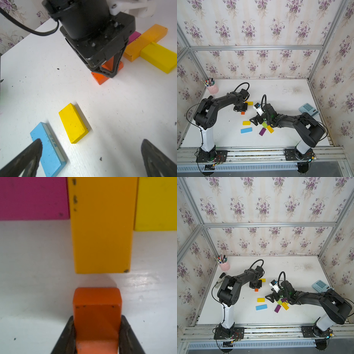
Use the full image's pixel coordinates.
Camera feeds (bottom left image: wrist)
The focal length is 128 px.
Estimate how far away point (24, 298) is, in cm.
8.9
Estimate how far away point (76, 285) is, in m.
0.09
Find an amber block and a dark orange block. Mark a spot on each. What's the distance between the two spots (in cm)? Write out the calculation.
Amber block: pixel (102, 206), depth ≈ 5.6 cm
Dark orange block: pixel (97, 306), depth ≈ 7.5 cm
Gap across the image ≈ 4.9 cm
Depth gap = 7.5 − 5.6 = 1.9 cm
Straight-line distance = √(gap across the image² + depth gap²) = √(4.9² + 1.9²) = 5.3 cm
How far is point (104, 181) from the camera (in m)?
0.05
